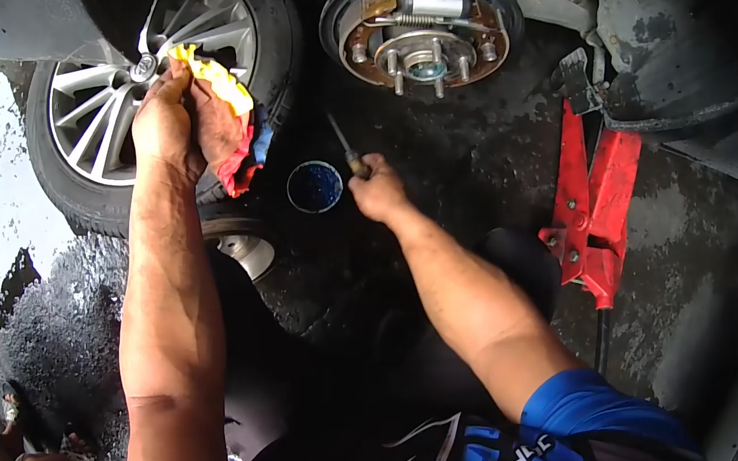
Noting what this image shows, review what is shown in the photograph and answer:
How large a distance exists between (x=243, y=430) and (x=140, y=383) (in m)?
0.17

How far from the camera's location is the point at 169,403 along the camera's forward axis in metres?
0.23

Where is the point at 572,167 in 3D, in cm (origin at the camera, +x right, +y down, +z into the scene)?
(52.0, -15.4, 76.9)

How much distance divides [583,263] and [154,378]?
0.82 meters

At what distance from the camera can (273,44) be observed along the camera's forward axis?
50.3cm

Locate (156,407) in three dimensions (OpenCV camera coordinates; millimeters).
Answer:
(-177, 152, 226)

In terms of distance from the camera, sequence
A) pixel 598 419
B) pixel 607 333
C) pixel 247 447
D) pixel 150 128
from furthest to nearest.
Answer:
1. pixel 607 333
2. pixel 247 447
3. pixel 150 128
4. pixel 598 419

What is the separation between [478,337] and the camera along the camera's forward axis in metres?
0.35

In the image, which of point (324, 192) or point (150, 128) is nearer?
point (150, 128)

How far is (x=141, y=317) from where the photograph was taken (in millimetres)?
244

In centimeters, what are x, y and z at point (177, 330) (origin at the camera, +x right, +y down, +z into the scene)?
(-16.3, 8.7, 25.7)

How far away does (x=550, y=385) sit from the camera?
0.784ft

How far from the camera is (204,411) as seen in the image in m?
0.26

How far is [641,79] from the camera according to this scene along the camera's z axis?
46.9 centimetres

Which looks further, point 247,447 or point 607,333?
point 607,333

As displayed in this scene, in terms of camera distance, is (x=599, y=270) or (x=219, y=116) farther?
(x=599, y=270)

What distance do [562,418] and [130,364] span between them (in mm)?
359

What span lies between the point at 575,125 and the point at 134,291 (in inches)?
39.37

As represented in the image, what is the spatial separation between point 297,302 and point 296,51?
1.644 ft

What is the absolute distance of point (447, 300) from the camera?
0.38 meters

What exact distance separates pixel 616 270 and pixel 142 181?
37.52 inches

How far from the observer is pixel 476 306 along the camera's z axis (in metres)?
0.35

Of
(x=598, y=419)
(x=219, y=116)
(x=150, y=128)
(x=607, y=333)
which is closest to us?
(x=598, y=419)
